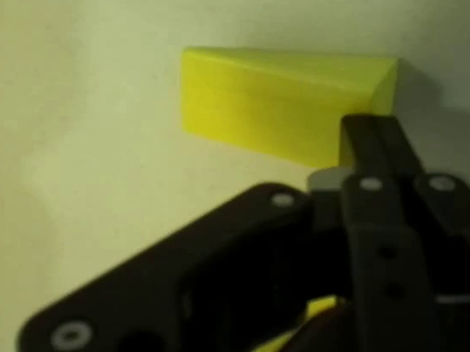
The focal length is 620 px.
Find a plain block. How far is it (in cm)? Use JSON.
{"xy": [259, 105], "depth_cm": 18.2}
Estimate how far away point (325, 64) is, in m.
0.18
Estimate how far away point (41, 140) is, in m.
0.21
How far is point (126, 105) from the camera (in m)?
0.20
